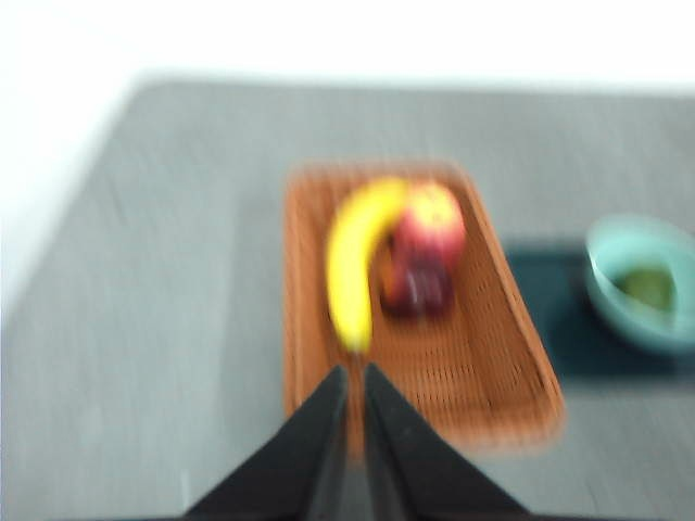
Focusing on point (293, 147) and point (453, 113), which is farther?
point (453, 113)

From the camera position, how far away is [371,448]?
0.336ft

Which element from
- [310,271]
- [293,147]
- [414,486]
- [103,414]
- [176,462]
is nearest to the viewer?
[414,486]

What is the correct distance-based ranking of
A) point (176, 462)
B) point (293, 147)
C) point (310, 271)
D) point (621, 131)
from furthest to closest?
point (621, 131), point (293, 147), point (310, 271), point (176, 462)

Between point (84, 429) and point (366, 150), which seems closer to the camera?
point (84, 429)

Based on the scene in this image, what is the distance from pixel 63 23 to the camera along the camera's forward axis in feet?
2.222

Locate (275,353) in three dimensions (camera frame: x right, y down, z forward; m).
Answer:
(-0.071, 0.081, 0.433)

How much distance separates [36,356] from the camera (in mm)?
421

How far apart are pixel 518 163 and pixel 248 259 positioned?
0.384 m

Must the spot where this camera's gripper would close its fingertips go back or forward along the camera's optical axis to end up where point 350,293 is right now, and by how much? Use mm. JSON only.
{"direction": "forward", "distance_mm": 300}

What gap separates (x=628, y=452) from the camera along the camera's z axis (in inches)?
15.18

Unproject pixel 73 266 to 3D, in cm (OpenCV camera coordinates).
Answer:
(-28.2, 0.6, 49.5)

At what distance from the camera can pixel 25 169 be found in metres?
0.589

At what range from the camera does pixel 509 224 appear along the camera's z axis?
0.574 meters

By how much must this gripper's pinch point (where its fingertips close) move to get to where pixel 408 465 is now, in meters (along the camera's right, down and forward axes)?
(0.007, 0.002, -0.046)

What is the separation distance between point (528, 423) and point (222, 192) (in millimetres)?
422

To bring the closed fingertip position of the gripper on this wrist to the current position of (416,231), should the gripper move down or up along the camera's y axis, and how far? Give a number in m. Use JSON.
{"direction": "up", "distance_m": 0.056}

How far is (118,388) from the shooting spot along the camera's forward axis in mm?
404

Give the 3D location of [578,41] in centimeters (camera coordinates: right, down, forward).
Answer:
(34.3, -33.9, 76.5)

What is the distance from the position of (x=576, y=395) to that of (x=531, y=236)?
201 millimetres

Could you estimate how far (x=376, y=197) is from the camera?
0.502 metres

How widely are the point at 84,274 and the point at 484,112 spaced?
0.578 m

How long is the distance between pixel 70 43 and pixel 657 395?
82.8 centimetres

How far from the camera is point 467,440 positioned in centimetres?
32.4

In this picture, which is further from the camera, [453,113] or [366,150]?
[453,113]

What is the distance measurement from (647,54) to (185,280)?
78.4 cm

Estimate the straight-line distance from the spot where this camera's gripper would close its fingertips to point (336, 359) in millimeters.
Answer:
303
